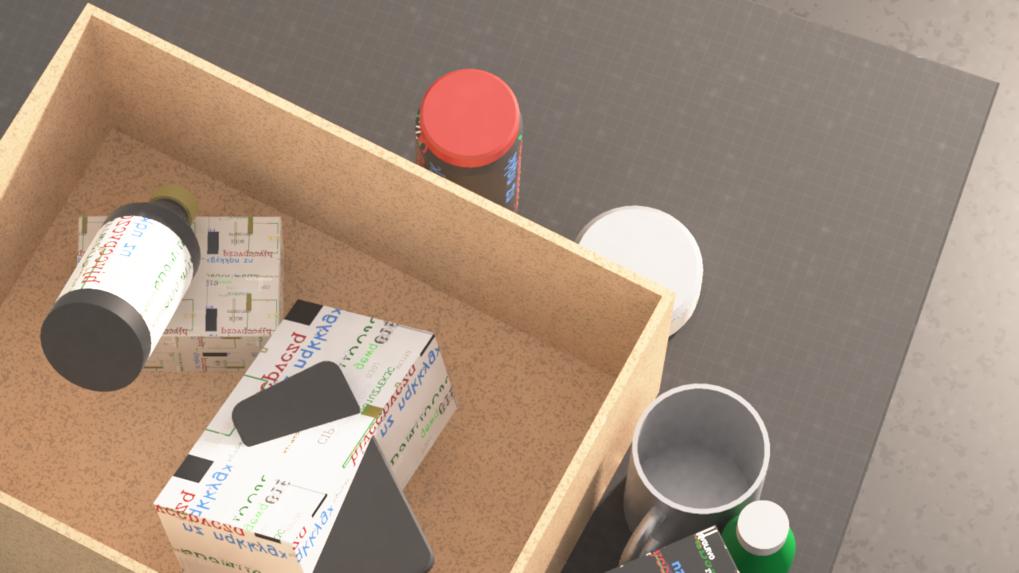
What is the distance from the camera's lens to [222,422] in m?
2.27

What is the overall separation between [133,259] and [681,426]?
14.14 inches

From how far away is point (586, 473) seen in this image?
2228mm

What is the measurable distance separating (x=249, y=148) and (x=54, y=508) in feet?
0.84

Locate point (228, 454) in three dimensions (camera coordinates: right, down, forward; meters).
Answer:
(-0.168, 0.100, 2.250)

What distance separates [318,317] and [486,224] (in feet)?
0.42

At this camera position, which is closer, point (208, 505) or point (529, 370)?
point (208, 505)

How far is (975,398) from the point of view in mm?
3059

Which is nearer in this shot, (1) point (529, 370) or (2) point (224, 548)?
(2) point (224, 548)

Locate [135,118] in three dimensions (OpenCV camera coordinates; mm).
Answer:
(-238, -107, 2404)

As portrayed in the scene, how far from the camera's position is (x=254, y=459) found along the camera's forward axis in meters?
2.24

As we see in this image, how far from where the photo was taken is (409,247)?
2361 millimetres

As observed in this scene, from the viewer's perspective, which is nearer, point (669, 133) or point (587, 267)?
point (587, 267)

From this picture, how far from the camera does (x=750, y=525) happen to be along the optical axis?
2.21 m

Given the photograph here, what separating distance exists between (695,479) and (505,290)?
0.17 metres

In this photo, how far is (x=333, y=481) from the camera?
221.7 cm

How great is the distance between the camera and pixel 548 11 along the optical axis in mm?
2481

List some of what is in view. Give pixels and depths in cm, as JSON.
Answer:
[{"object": "jar", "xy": [472, 134], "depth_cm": 228.4}, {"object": "mug", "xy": [692, 465], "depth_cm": 236.2}]
